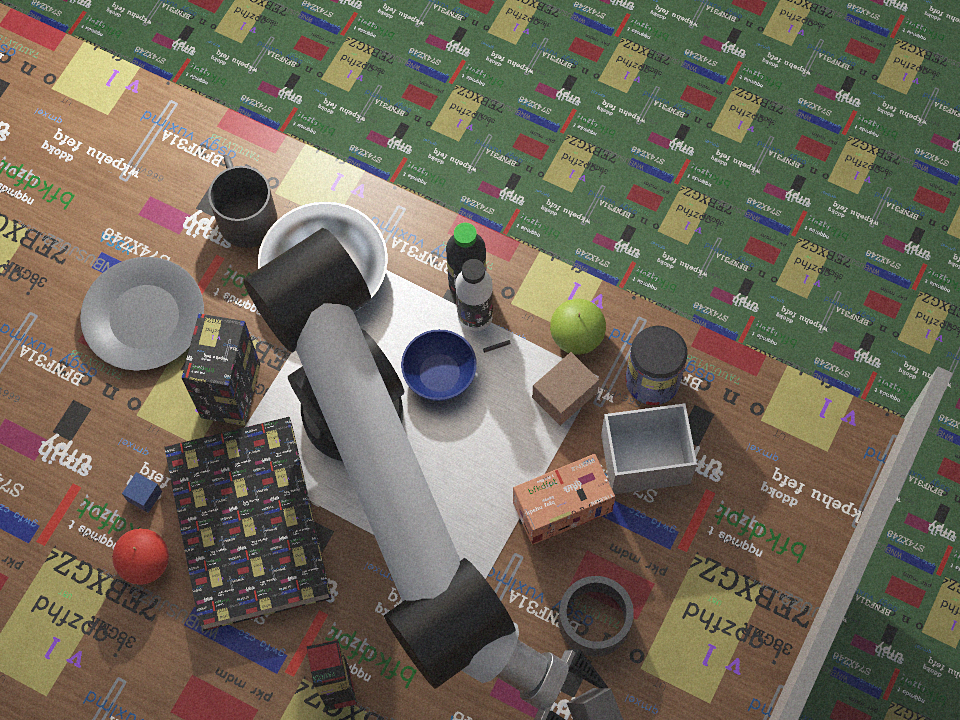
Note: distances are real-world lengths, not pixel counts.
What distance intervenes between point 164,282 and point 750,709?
0.981m

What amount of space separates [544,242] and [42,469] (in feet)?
4.106

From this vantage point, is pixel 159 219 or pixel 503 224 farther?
pixel 503 224

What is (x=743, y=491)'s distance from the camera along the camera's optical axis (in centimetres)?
227.9

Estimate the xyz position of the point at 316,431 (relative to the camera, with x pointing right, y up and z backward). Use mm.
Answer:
(-217, -95, -2280)

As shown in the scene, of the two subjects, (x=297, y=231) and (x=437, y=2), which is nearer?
(x=297, y=231)

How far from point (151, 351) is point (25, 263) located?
0.766 ft

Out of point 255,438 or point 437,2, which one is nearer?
point 255,438

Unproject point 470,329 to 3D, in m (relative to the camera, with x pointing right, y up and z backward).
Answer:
(-0.013, 0.042, -2.362)

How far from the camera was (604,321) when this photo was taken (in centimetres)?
231.8

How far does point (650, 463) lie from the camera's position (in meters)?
2.292

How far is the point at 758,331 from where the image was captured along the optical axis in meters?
3.193

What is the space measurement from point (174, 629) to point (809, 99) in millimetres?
1775

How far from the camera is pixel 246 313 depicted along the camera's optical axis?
2.383 m

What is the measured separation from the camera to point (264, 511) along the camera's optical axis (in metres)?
2.244

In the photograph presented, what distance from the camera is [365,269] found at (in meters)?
2.394

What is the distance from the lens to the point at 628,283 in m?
3.232
